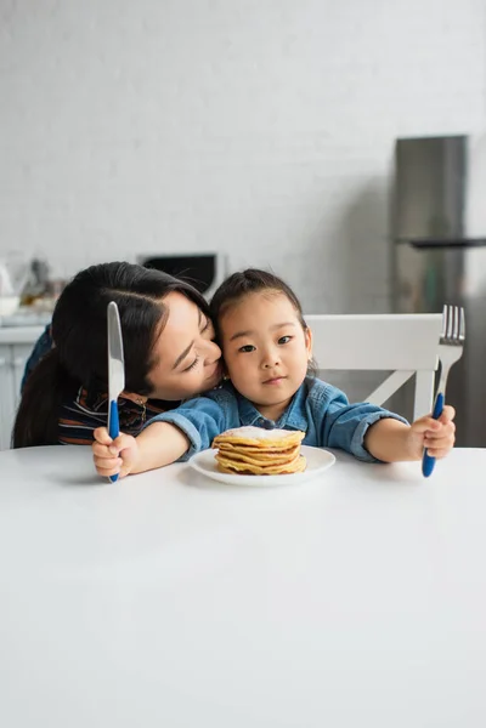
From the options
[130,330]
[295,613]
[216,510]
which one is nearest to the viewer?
[295,613]

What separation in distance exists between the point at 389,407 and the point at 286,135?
1.20 m

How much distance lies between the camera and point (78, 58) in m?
3.66

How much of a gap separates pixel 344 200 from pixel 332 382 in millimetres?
759

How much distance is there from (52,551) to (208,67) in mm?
3158

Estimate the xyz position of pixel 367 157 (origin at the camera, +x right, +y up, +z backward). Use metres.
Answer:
(0.51, 0.85, -3.56)

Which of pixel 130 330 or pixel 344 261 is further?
pixel 344 261

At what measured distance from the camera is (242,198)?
3633mm

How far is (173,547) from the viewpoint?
0.75 metres

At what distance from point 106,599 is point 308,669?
184 mm

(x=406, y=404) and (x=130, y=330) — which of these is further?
(x=406, y=404)

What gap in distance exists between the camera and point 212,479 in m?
1.01

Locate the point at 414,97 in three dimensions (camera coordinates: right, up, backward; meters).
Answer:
(0.70, 1.08, -3.52)

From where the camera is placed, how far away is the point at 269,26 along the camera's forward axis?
11.7 ft

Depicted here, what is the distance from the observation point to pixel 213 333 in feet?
4.10

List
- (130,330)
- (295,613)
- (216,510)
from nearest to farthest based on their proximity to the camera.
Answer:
(295,613), (216,510), (130,330)

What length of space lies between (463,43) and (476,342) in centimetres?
124

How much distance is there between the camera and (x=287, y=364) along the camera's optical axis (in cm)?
117

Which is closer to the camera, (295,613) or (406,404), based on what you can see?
(295,613)

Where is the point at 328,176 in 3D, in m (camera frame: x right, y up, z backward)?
(0.35, 0.78, -3.58)

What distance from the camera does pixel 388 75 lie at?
3520 mm

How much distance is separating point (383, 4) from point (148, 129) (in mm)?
1081

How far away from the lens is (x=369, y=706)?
1.53 feet
